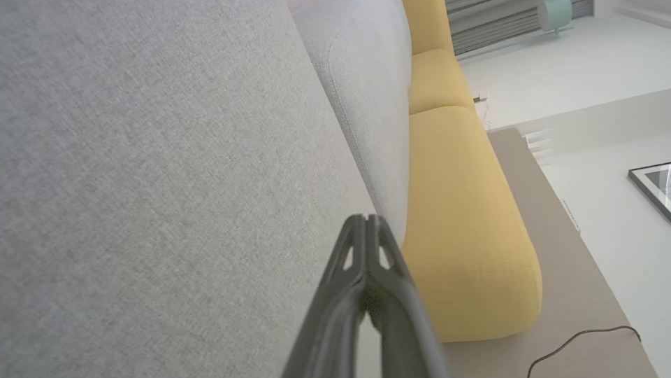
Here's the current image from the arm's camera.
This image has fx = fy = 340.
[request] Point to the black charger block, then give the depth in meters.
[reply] no black charger block in this image
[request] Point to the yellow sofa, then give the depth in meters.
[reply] (461, 195), 1.06 meters
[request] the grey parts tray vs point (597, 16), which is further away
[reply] not in view
